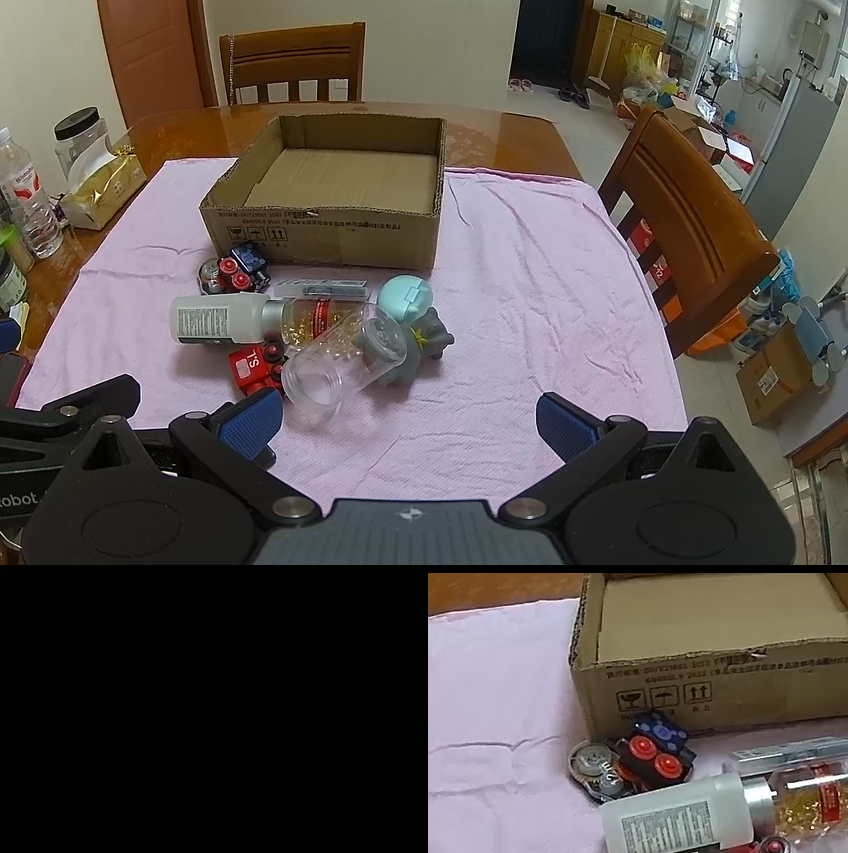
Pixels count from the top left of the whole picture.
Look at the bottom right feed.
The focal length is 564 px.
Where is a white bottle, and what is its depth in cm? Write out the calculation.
Location: (673, 826)
Edge pixels: (604, 838), (749, 805)
Size in the image = sqrt((749 - 604)^2 + (838 - 805)^2) = 149 px
Actual size: about 8.3 cm
Distance = focal length * actual size / size in the image = 564 * 8.3 / 149 = 31.4 cm
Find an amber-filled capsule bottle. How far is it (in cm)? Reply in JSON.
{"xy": [816, 804], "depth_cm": 33.7}
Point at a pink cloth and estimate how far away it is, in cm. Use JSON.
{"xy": [458, 717], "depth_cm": 46.3}
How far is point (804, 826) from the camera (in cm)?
33.7
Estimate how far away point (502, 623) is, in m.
0.568
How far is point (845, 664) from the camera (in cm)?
40.0
